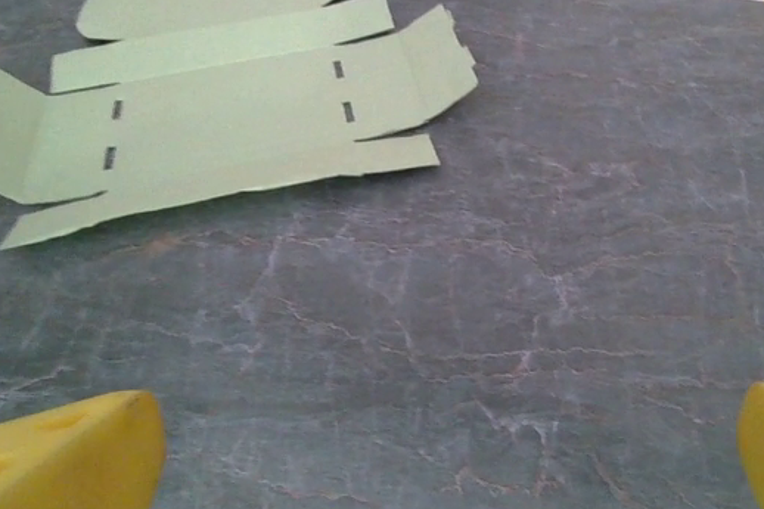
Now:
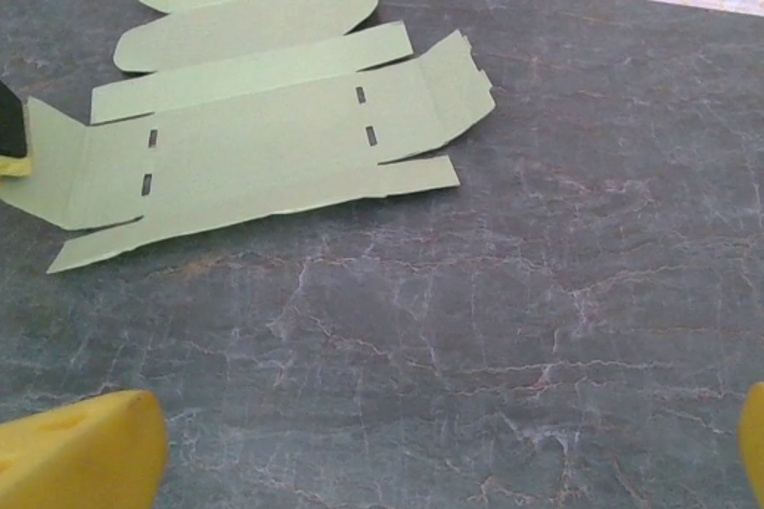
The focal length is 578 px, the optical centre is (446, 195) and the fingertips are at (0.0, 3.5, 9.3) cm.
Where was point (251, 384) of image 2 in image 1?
[216, 368]
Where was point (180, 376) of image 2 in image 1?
[141, 360]
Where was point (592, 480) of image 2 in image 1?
[569, 470]
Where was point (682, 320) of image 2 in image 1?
[665, 307]
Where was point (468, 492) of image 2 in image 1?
[441, 482]
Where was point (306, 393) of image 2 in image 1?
[274, 378]
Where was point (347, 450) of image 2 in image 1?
[316, 438]
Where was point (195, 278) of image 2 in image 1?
[159, 256]
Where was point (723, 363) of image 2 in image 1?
[705, 351]
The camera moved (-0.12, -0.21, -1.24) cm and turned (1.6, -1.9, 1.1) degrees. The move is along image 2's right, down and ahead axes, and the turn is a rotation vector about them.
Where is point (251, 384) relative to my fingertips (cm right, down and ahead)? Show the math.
Match in image 1: (216, 368)
Lens distortion: small
Without the rotation = (216, 368) rotated by (-1.6, 1.9, -1.1) degrees = (239, 388)
Shift in x = 239 − 251 = -12 px
Pixels from centre = 239 − 446 = -207 px
Depth = (focal length × move right − pixels from centre × move ahead) / shift = (578 × (-0.12) − (-207) × (-1.24)) / (-12) = (-69.36 − 256.68) / (-12) = -326.04 / (-12) = 27.2 cm
Right of the camera = (x − centre x) × depth / focal length = (251 − 446) × 27.2 / 578 = -9.2 cm
Down from the camera = (y − centre y) × depth / focal length = (384 − 195) × 27.2 / 578 = 8.9 cm
From the fingertips = (right, down, depth) − fingertips = (-9.2, 8.9, 27.2) − (0.0, 3.5, 9.3) = (-9.2, 5.4, 17.9) cm
Would the fingertips close on that exact spot? no
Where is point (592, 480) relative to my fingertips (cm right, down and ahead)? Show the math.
Match in image 1: (569, 470)
Lens distortion: small
Without the rotation = (569, 470) rotated by (-1.6, 1.9, -1.1) degrees = (597, 490)
Shift in y = 490 − 480 = 10 px
Pixels from centre = 490 − 195 = 295 px
Depth = (focal length × move down − pixels from centre × move ahead) / shift = (578 × (-0.21) − 295 × (-1.24)) / 10 = (-121.38 − (-365.8)) / 10 = 244.42 / 10 = 24.4 cm
Right of the camera = (x − centre x) × depth / focal length = (592 − 446) × 24.4 / 578 = 6.2 cm
Down from the camera = (y − centre y) × depth / focal length = (480 − 195) × 24.4 / 578 = 12.0 cm
From the fingertips = (right, down, depth) − fingertips = (6.2, 12.0, 24.4) − (0.0, 3.5, 9.3) = (6.2, 8.5, 15.1) cm
Would the fingertips close on that exact spot? no
